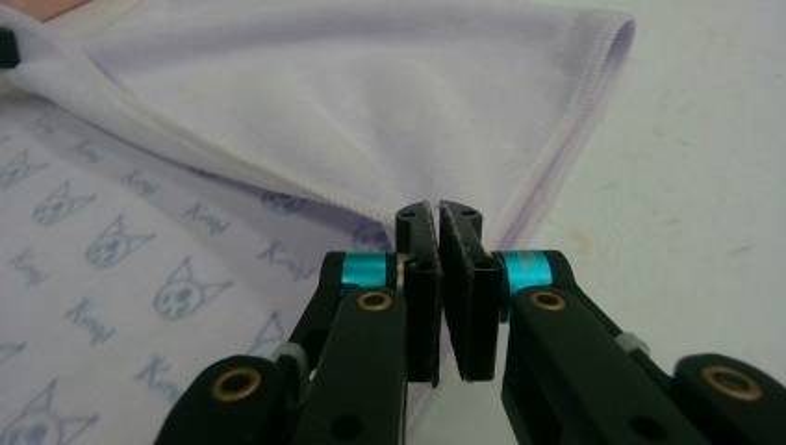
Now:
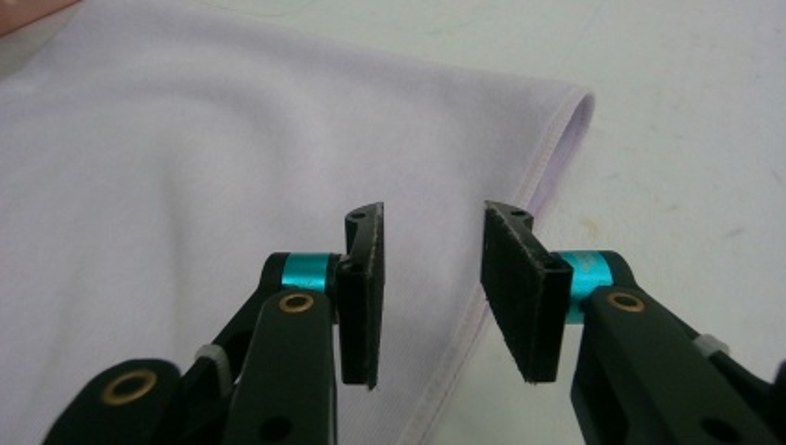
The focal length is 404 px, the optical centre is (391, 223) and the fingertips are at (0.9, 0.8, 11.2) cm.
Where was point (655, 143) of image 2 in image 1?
[658, 150]
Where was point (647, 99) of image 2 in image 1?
[653, 101]
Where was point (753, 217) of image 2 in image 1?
[762, 234]
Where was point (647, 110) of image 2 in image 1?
[653, 113]
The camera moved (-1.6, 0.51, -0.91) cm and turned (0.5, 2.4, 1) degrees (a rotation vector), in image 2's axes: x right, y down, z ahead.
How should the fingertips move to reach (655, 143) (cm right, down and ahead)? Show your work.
Same point in image 1: (658, 150)
Lens distortion: small
With the camera's turn undone = (658, 150) rotated by (-0.5, -2.4, -1) degrees = (633, 151)
Disparity in x = 633 - 655 = -22 px
Pixels from centre = 633 - 391 = 242 px
Depth = (focal length * move right - pixels from centre * move ahead) / disparity = (404 * (-1.6) - 242 * (-0.91)) / (-22) = (-646.4 - (-220.22)) / (-22) = -426.18 / (-22) = 19.4 cm
Right of the camera = (x - centre x) * depth / focal length = (655 - 391) * 19.4 / 404 = 12.7 cm
Down from the camera = (y - centre y) * depth / focal length = (143 - 223) * 19.4 / 404 = -3.8 cm
From the fingertips = (right, down, depth) - fingertips = (12.7, -3.8, 19.4) - (0.9, 0.8, 11.2) = (11.8, -4.6, 8.2) cm
Between the fingers? no
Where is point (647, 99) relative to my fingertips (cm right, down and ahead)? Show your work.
Same point in image 1: (653, 101)
Lens distortion: small
With the camera's turn undone = (653, 101) rotated by (-0.5, -2.4, -1) degrees = (627, 104)
Disparity in x = 627 - 647 = -20 px
Pixels from centre = 627 - 391 = 236 px
Depth = (focal length * move right - pixels from centre * move ahead) / disparity = (404 * (-1.6) - 236 * (-0.91)) / (-20) = (-646.4 - (-214.76)) / (-20) = -431.64 / (-20) = 21.6 cm
Right of the camera ~ 13.9 cm
Down from the camera ~ -6.7 cm
From the fingertips = (right, down, depth) - fingertips = (13.9, -6.7, 21.6) - (0.9, 0.8, 11.2) = (13.0, -7.5, 10.4) cm
Between the fingers? no
